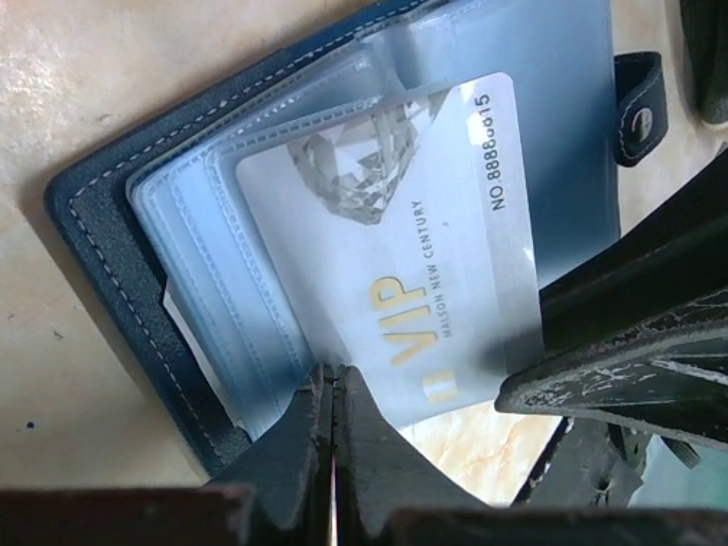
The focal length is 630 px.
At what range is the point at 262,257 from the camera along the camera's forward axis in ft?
0.420

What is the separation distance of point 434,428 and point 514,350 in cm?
6.4

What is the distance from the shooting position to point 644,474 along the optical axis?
0.384 meters

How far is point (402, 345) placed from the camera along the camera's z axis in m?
0.148

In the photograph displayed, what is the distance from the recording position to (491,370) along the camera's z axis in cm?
15.6

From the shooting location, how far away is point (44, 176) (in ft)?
0.334

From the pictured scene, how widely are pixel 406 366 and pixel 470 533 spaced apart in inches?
4.76

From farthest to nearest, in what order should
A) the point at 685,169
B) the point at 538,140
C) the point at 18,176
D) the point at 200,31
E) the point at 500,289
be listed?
1. the point at 685,169
2. the point at 538,140
3. the point at 500,289
4. the point at 200,31
5. the point at 18,176

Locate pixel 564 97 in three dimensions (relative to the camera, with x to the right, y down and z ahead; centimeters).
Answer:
(5.0, -4.4, 16.2)

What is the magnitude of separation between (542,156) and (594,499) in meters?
0.230

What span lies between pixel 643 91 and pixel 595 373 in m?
0.086

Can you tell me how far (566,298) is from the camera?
153 mm

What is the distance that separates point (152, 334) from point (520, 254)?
7.9 cm

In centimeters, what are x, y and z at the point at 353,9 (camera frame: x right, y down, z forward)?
(-0.3, -6.1, 14.7)

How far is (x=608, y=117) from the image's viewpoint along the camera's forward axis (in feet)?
0.570

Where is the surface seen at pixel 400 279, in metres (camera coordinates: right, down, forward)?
(0.008, 0.002, 0.137)

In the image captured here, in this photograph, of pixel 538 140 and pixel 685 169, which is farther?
pixel 685 169

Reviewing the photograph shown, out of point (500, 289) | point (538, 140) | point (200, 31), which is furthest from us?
point (538, 140)

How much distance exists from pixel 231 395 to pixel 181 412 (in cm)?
1.2

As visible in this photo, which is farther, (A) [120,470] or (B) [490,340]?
(B) [490,340]

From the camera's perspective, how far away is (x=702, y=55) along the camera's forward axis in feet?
1.031

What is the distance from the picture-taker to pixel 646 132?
188 mm

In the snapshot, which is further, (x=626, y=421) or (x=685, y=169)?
(x=685, y=169)
